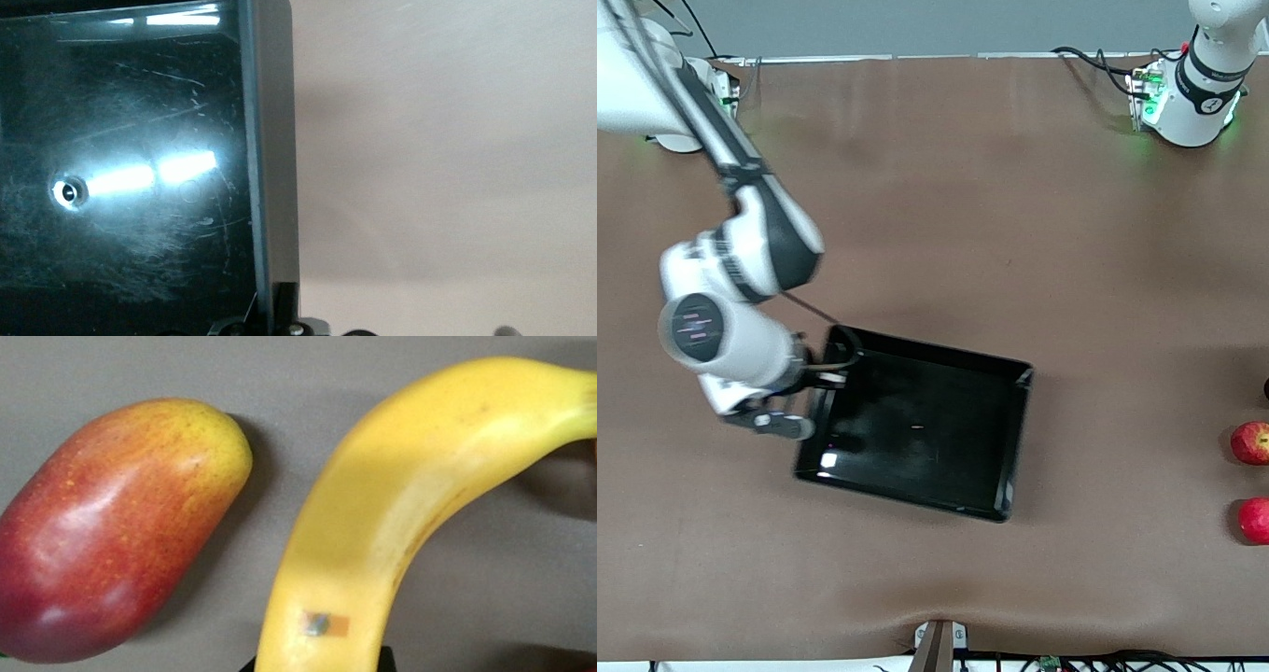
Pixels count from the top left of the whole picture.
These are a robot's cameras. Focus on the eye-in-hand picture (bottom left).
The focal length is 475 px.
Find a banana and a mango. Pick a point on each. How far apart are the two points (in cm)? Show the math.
Banana: pixel (371, 544), depth ≈ 11.8 cm
Mango: pixel (103, 530), depth ≈ 15.6 cm
Offset across the image ≈ 8.7 cm
Depth offset = 15.6 − 11.8 = 3.8 cm
Total distance = √(offset across the image² + depth offset²) = √(8.7² + 3.8²) = 9.5 cm
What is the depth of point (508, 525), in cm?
20.2
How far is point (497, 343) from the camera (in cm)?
19.8
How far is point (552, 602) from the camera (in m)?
0.20
